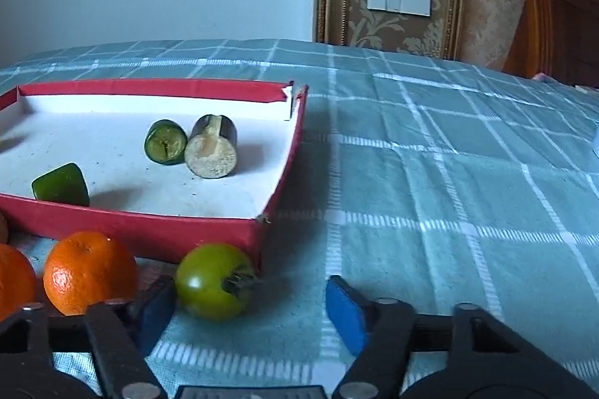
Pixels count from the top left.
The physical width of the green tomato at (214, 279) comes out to 3.1 centimeters.
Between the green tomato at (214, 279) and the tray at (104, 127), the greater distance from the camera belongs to the tray.
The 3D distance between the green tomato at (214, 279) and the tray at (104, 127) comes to 23.4 centimeters.
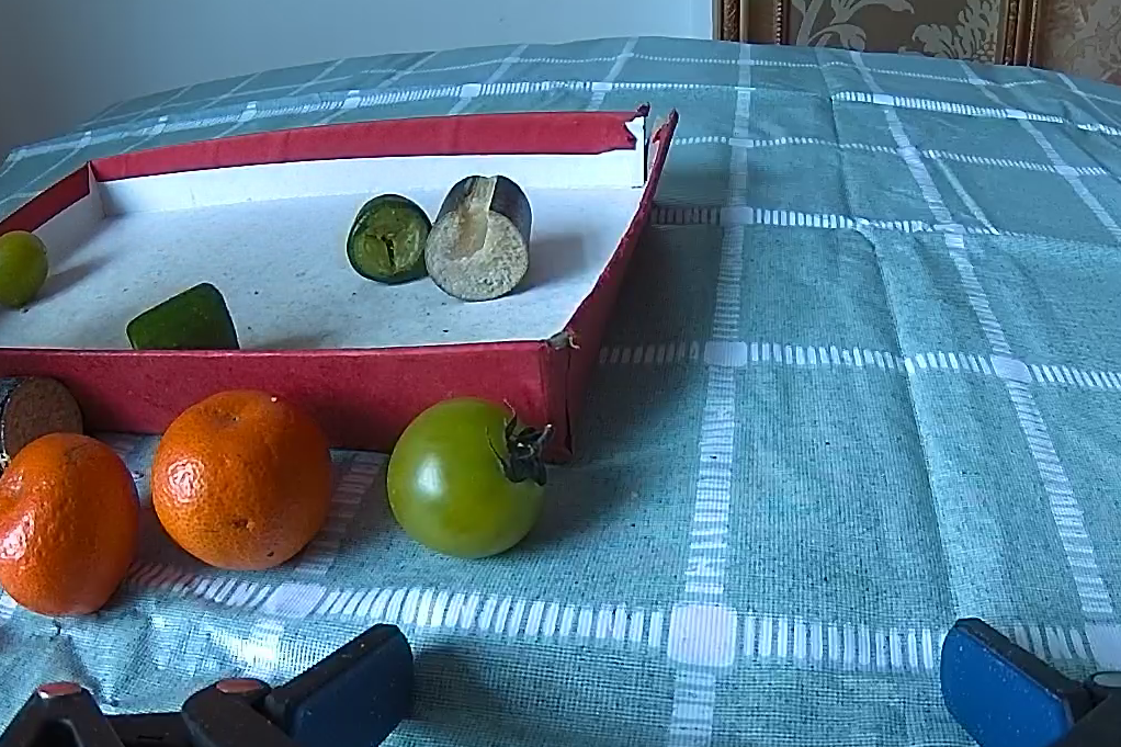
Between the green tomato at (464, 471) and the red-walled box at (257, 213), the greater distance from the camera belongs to the red-walled box.
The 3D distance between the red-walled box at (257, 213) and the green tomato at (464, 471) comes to 25.9 centimeters.
